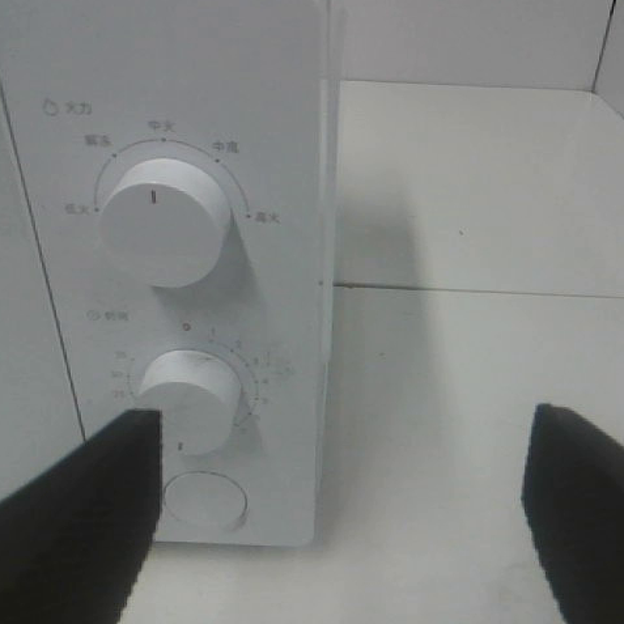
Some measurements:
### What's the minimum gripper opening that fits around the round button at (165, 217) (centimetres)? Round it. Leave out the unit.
4

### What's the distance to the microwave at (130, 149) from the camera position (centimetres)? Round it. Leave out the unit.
20

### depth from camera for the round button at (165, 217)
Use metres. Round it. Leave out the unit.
0.19

